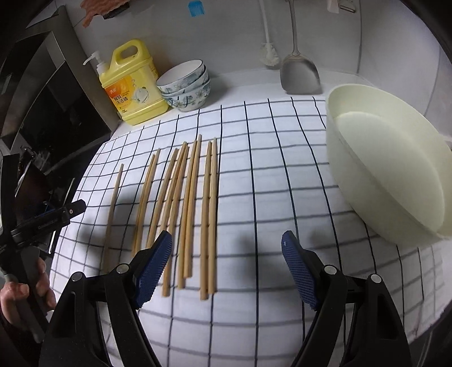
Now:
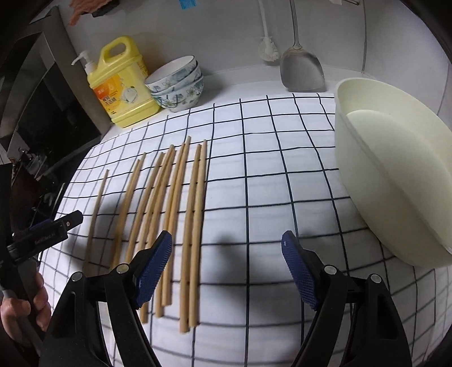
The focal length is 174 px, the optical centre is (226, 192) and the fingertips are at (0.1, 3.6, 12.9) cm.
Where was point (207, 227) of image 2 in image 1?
[221, 211]
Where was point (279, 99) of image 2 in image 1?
[279, 102]
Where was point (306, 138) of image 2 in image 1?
[302, 137]
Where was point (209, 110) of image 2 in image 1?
[217, 111]
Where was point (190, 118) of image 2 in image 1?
[200, 117]
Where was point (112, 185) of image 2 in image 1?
[128, 177]
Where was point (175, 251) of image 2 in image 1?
[194, 231]
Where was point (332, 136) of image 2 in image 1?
[324, 135]
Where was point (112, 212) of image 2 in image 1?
[131, 201]
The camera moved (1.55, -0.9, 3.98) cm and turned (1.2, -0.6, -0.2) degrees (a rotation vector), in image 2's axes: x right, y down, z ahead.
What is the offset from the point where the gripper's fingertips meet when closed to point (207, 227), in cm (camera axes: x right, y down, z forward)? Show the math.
Same point in image 1: (221, 211)
Lens distortion: small
Corrected for the turn = (221, 211) rotated by (-1.2, 0.6, 0.2) degrees = (223, 215)
Parallax in x = 223 - 207 = 16 px
Pixels from centre = 223 - 226 = -3 px
Depth = (focal length × move right - pixels from centre × move ahead) / parallax = (174 × 1.55 - (-3) × 3.98) / 16 = (269.7 - (-11.94)) / 16 = 281.64 / 16 = 17.6 cm
Right of the camera ≈ -2.0 cm
Down from the camera ≈ 3.7 cm
Offset = (right, down, depth) - fingertips = (-2.0, 3.7, 17.6) - (0.1, 3.6, 12.9) = (-2.1, 0.1, 4.7) cm
Between the fingers? no
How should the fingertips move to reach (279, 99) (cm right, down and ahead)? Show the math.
Same point in image 1: (279, 102)
Lens distortion: too large to triangulate
Estimated depth ≈ 25.7 cm
Right of the camera ≈ 9.0 cm
Down from the camera ≈ -15.8 cm
Offset = (right, down, depth) - fingertips = (9.0, -15.8, 25.7) - (0.1, 3.6, 12.9) = (8.9, -19.4, 12.8) cm
Between the fingers? no
